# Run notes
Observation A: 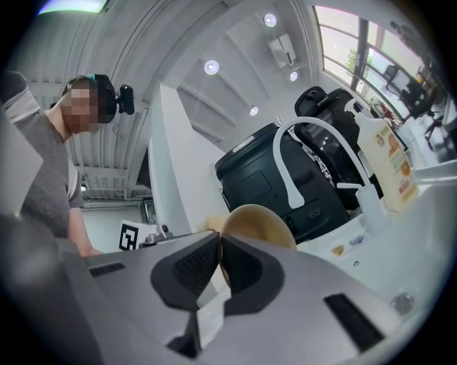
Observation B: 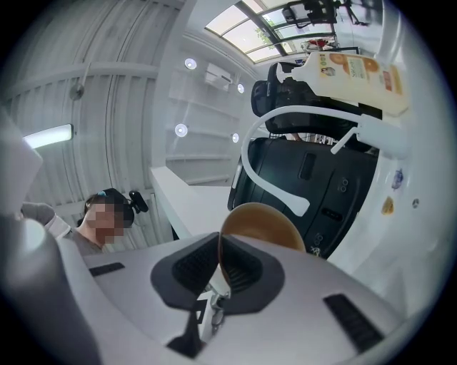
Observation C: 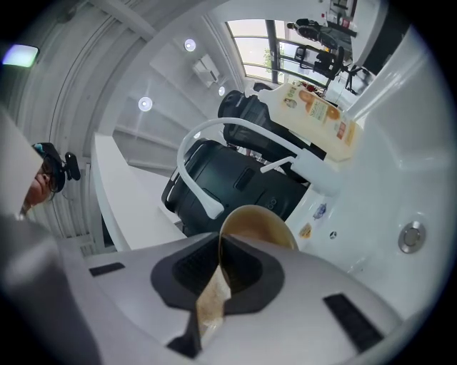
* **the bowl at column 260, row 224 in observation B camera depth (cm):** 13.9
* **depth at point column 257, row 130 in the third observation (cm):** 22.9
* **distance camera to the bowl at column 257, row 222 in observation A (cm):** 13.4
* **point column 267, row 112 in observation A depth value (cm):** 471.1
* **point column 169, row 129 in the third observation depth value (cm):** 404.5
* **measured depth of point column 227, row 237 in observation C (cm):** 9.7
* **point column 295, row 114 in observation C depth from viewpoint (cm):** 18.3
